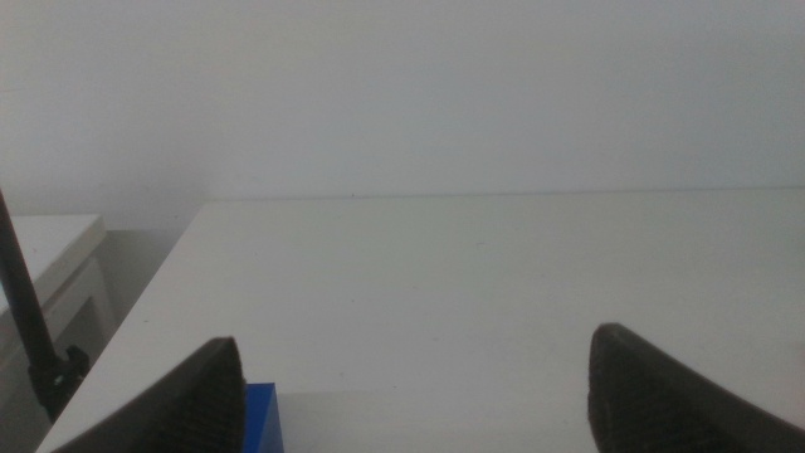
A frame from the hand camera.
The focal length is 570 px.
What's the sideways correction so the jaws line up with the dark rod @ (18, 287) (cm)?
28.5 centimeters left
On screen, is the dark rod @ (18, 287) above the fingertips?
yes
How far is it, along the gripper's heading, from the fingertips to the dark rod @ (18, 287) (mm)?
~276 millimeters
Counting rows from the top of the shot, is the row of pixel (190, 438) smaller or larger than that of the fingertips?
larger
